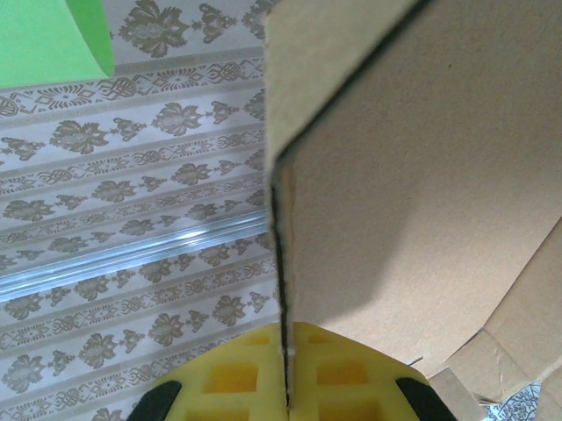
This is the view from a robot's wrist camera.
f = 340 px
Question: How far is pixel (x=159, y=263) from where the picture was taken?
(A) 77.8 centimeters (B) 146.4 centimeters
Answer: A

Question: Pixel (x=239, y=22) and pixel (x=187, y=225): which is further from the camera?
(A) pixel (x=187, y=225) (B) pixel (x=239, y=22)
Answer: A

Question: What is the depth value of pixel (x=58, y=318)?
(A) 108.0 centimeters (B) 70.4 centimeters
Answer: B

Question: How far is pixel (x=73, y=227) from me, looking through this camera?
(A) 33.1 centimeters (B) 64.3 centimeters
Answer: B

